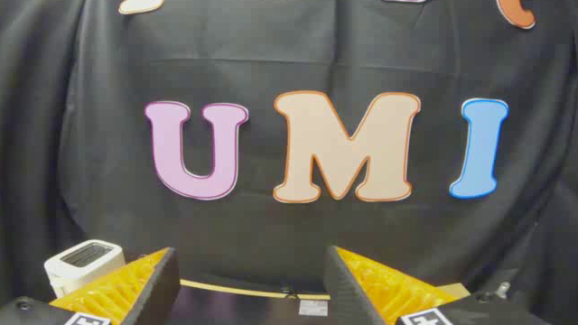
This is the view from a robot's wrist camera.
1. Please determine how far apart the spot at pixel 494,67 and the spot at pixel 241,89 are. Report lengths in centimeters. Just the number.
74
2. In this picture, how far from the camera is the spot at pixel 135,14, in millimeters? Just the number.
758
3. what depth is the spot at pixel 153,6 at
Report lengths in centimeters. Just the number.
75
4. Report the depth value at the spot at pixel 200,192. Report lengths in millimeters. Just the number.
799
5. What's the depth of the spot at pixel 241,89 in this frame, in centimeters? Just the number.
74
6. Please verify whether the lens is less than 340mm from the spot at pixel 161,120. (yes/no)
no
